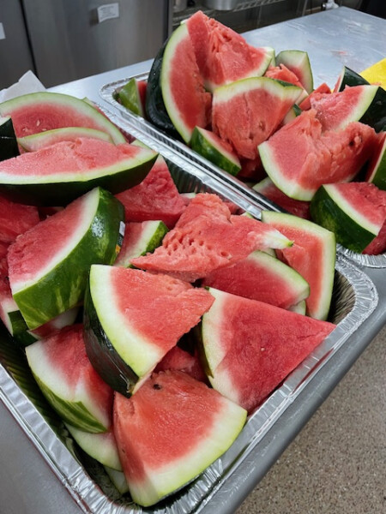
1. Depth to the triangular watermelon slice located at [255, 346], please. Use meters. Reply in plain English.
The distance between the lens and the triangular watermelon slice located at [255, 346] is 0.568 m.
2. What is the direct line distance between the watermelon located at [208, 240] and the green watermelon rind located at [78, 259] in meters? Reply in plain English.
The watermelon located at [208, 240] and the green watermelon rind located at [78, 259] are 0.136 m apart.
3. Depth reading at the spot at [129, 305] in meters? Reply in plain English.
The spot at [129, 305] sits 0.508 m from the camera.
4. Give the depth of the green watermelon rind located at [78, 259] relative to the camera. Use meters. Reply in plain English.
The depth at the green watermelon rind located at [78, 259] is 0.539 m.
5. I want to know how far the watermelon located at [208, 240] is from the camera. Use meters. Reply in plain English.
The watermelon located at [208, 240] is at a depth of 0.594 m.
